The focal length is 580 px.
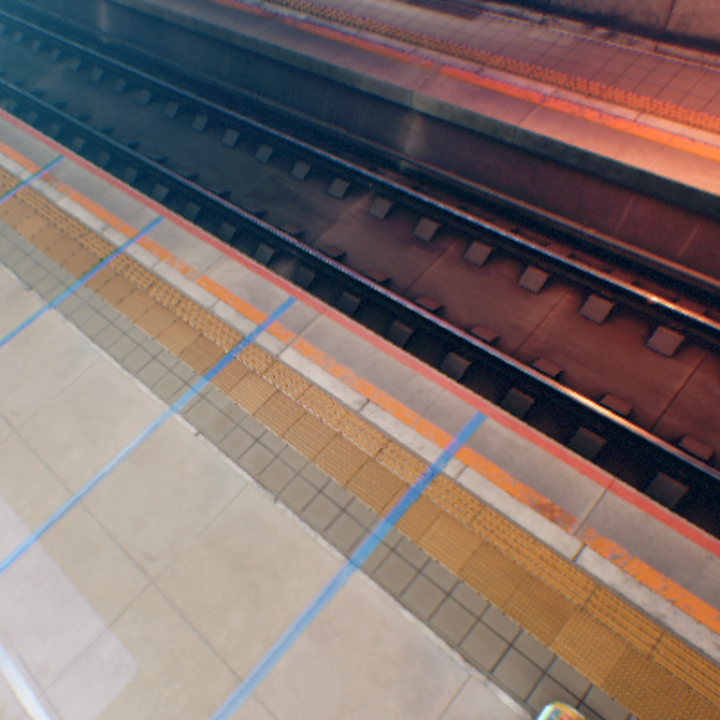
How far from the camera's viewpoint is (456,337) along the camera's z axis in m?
8.79

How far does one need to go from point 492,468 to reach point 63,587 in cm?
495

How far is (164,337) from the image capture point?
7.87 metres

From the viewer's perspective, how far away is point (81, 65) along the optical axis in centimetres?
1471

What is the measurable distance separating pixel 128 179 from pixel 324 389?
769 cm

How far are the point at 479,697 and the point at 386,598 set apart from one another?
46.5 inches

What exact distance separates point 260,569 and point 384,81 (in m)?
8.91

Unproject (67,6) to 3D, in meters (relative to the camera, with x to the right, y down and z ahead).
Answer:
(-8.27, -9.87, 15.98)

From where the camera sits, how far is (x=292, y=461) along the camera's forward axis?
6673mm

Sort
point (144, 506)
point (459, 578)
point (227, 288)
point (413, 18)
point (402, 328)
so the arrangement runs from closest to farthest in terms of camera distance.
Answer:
point (459, 578)
point (144, 506)
point (227, 288)
point (402, 328)
point (413, 18)

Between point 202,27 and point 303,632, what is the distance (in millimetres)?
12992

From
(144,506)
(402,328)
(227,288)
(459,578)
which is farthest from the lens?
(402,328)

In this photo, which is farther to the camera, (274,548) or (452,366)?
(452,366)

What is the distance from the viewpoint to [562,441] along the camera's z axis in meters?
8.01

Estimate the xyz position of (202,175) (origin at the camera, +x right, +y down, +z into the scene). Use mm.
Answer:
(-3307, -3773, 11872)

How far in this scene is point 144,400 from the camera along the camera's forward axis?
23.8 ft

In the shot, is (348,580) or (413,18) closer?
(348,580)

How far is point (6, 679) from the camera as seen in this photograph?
535 cm

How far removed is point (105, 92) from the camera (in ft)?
46.1

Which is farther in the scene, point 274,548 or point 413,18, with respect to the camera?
point 413,18

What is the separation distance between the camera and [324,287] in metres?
9.88

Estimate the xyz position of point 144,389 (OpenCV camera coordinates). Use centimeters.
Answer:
(-290, 41, 739)

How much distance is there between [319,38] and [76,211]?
605 cm
